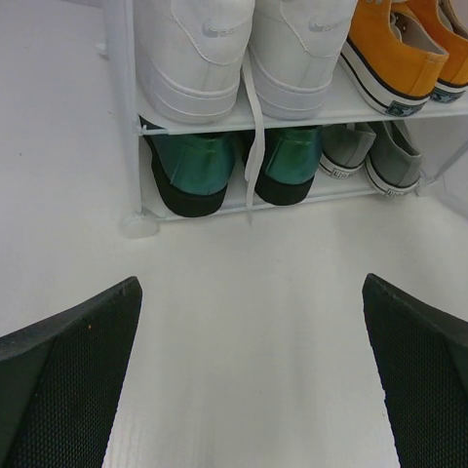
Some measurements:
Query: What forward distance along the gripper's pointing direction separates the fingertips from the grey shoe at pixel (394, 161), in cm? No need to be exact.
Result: about 30 cm
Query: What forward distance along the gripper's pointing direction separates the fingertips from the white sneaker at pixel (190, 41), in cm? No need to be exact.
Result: about 19 cm
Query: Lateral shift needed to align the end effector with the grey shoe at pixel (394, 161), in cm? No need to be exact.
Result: right by 18 cm
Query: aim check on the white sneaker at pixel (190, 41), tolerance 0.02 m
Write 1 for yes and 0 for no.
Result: 0
